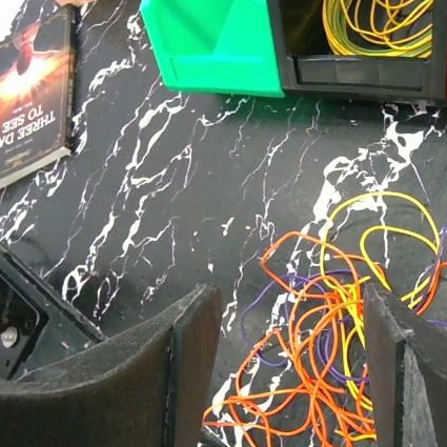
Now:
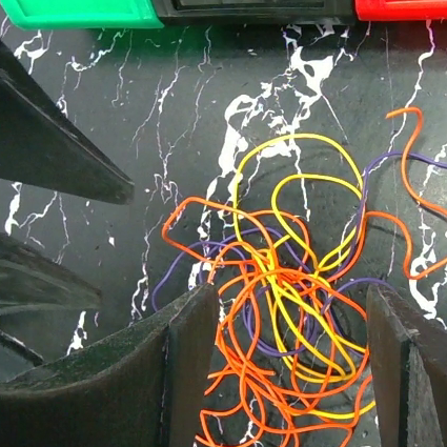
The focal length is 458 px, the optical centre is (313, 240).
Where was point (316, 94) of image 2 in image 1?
[405, 161]
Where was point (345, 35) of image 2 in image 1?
[436, 115]
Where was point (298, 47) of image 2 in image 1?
[394, 122]
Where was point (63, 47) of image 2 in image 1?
[197, 107]
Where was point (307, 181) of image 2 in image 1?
[389, 233]
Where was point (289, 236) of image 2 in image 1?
[370, 276]
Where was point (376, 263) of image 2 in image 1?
[444, 312]
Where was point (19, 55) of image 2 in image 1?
[160, 110]
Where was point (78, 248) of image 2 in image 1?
[181, 270]
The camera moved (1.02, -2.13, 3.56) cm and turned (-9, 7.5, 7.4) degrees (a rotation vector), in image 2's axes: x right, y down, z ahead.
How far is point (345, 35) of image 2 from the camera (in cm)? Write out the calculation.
Match in image 1: (436, 115)
Lens distortion: small
Without the rotation = (436, 115) rotated by (9, -7.5, -7.4) degrees = (357, 26)
Disparity in x = 357 − 345 = 12 px
Pixels from centre = 357 − 313 = 44 px
Depth = (focal length × move right − pixels from centre × move ahead) ÷ disparity = (458 × 1.02 − 44 × 3.56) ÷ 12 = (467.16 − 156.64) ÷ 12 = 310.52 ÷ 12 = 25.9 cm
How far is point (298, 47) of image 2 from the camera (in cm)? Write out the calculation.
Match in image 1: (394, 122)
Lens distortion: small
Without the rotation = (394, 122) rotated by (9, -7.5, -7.4) degrees = (315, 37)
Disparity in x = 315 − 298 = 17 px
Pixels from centre = 315 − 313 = 2 px
Depth = (focal length × move right − pixels from centre × move ahead) ÷ disparity = (458 × 1.02 − 2 × 3.56) ÷ 17 = (467.16 − 7.12) ÷ 17 = 460.04 ÷ 17 = 27.1 cm
